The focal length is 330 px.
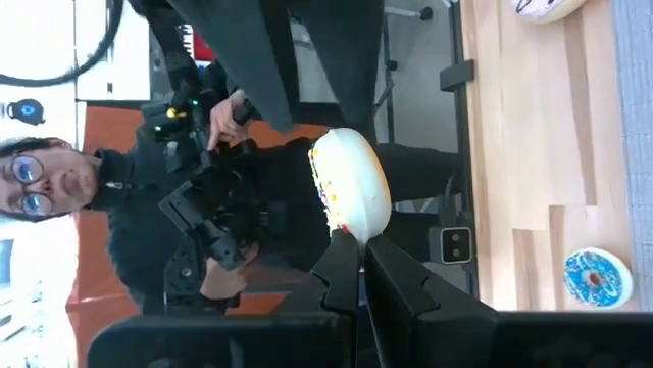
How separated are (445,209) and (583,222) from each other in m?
0.146

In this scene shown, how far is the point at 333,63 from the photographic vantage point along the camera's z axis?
137 mm

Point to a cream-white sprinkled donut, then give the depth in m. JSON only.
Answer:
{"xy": [351, 189], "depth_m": 0.097}

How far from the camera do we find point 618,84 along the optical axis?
0.267 metres

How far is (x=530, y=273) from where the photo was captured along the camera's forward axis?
0.348 m

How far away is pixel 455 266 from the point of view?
0.436 metres

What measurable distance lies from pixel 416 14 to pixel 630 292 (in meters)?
1.880

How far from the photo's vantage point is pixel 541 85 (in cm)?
32.8

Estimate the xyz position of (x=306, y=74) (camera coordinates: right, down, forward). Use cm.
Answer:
(-19.2, -102.5, 302.2)

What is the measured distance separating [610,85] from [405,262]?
307 millimetres

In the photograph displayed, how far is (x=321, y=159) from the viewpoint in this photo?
10.3cm

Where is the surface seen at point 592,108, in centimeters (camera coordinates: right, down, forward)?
(23.2, -6.8, 28.6)

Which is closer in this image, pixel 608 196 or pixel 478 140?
pixel 608 196

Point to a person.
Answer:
(61, 189)

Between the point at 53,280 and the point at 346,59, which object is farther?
the point at 53,280

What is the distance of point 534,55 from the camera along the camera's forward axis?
0.334 m

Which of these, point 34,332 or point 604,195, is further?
point 34,332

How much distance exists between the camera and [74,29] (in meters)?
2.494

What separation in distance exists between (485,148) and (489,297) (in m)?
0.181
